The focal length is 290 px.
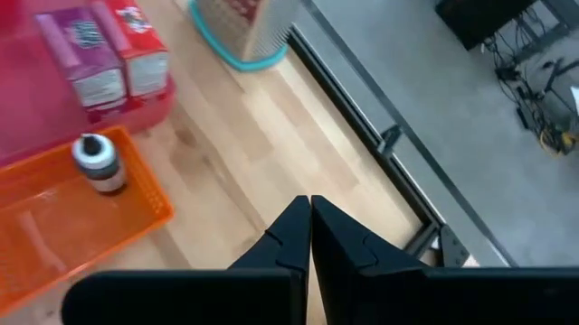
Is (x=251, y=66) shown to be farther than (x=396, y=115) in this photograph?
No

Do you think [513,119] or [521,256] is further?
[513,119]

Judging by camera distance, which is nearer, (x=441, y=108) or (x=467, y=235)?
(x=467, y=235)

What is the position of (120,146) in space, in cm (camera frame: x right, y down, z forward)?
(-17.7, -1.5, 31.1)

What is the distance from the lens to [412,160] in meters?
1.73

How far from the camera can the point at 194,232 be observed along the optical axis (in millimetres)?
343

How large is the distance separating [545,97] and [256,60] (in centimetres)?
291.9

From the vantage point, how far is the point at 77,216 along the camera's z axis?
305 mm

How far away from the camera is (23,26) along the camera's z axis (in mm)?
347

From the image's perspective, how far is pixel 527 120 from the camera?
2.24m

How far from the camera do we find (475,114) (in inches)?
83.06

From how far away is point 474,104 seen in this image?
7.037ft

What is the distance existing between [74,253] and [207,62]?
0.958 feet

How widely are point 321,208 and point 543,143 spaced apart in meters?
2.96

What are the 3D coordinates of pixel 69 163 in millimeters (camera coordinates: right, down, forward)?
(-219, 3, 292)

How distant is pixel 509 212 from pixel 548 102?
1.19m

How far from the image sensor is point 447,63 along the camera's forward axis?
220.8 centimetres
